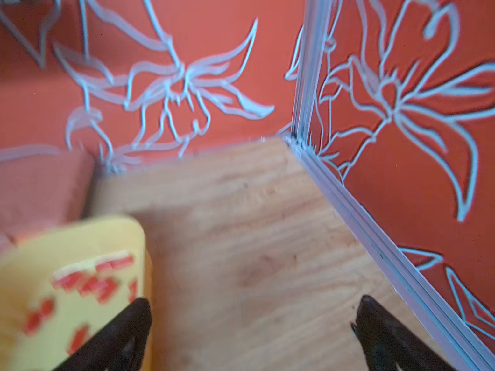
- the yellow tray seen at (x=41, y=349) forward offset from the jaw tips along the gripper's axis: 71 mm
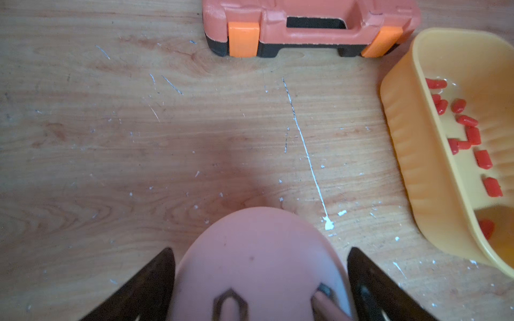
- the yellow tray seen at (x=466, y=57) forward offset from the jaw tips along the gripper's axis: 207 mm
